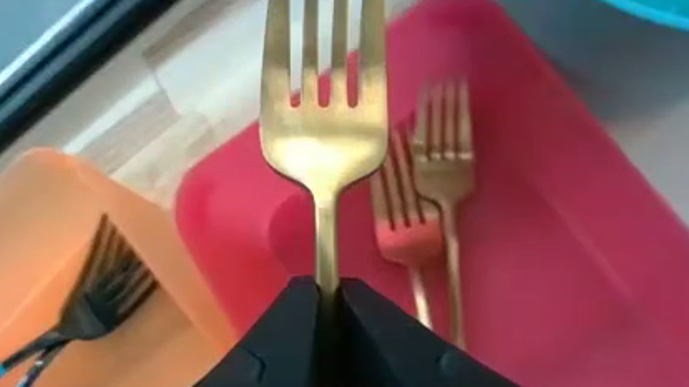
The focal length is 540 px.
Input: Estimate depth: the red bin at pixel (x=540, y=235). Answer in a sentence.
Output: From the viewpoint of this photo, the red bin at pixel (x=540, y=235) is 0.223 metres away.
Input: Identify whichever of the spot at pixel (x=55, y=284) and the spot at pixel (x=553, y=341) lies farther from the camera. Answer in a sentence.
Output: As for the spot at pixel (x=55, y=284) and the spot at pixel (x=553, y=341), the farther away is the spot at pixel (x=55, y=284).
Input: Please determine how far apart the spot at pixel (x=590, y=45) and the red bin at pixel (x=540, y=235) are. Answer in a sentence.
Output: The straight-line distance between the spot at pixel (x=590, y=45) and the red bin at pixel (x=540, y=235) is 0.098 metres.
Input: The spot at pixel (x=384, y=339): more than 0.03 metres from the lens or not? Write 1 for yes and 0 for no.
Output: 1
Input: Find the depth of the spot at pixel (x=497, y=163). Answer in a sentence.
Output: From the viewpoint of this photo, the spot at pixel (x=497, y=163) is 0.227 metres away.
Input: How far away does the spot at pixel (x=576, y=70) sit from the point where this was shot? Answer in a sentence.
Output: Looking through the camera, the spot at pixel (x=576, y=70) is about 0.164 metres away.
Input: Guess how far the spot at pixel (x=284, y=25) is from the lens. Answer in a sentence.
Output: Measured from the camera, the spot at pixel (x=284, y=25) is 0.115 metres away.
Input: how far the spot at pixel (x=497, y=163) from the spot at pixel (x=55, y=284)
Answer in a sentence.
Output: Taking depth into account, the spot at pixel (x=497, y=163) and the spot at pixel (x=55, y=284) are 0.216 metres apart.
